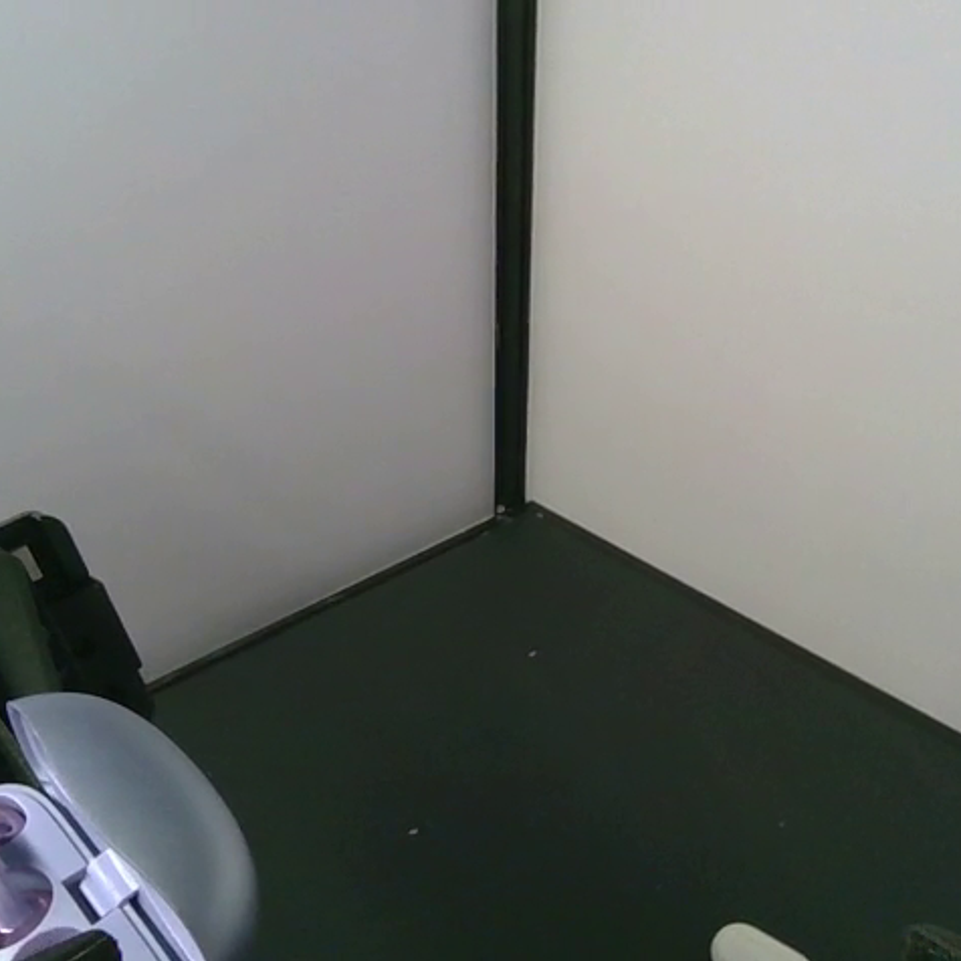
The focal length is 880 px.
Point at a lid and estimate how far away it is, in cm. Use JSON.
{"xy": [118, 776], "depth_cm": 12.8}
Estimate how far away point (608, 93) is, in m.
0.814
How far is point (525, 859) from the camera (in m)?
0.635
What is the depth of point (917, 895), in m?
0.607
